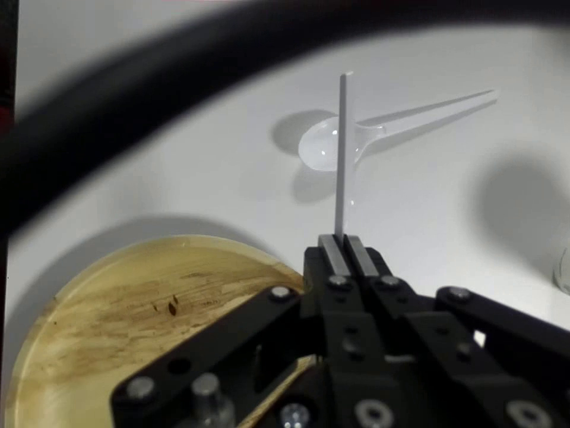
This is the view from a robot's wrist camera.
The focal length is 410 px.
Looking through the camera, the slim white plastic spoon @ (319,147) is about 29 cm away.
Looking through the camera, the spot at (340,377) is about 8 cm away.
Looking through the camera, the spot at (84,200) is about 29 cm away.
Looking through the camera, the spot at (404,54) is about 31 cm away.
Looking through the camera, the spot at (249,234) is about 30 cm away.
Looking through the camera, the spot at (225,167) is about 30 cm away.
